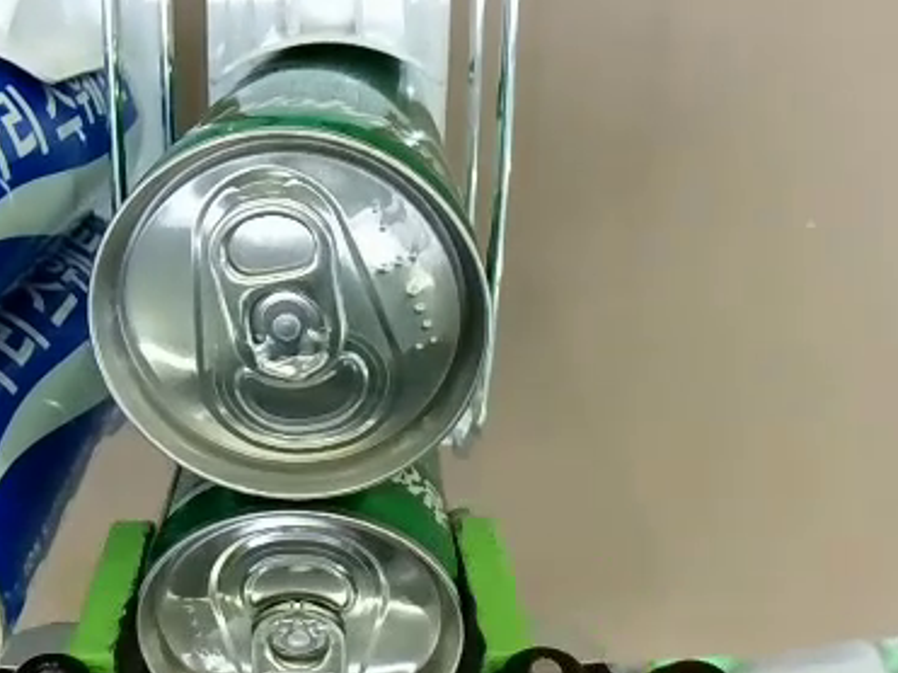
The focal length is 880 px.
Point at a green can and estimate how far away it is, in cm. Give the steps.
Pixel: (298, 623)
Opposite edges: (138, 613), (457, 600)
Span in the image = √((457 - 138)² + (613 - 600)²) = 319 px
Physical span ≈ 4.4 cm
Depth = focal length × physical span / span in the image = 880 × 4.4 / 319 = 12.1 cm
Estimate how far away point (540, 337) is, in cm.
26.2
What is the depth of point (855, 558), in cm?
29.1
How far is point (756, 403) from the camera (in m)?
0.267
